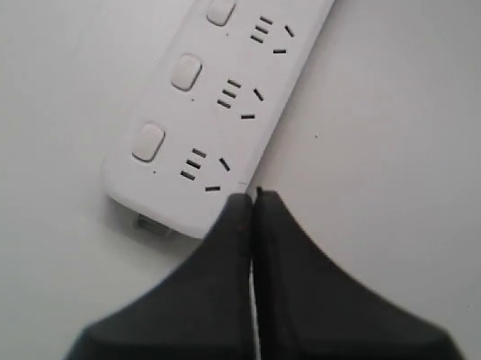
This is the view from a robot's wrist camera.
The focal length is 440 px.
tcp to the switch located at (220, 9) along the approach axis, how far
0.151 meters
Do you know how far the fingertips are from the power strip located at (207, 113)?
0.119 meters
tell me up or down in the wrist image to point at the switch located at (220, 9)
Up
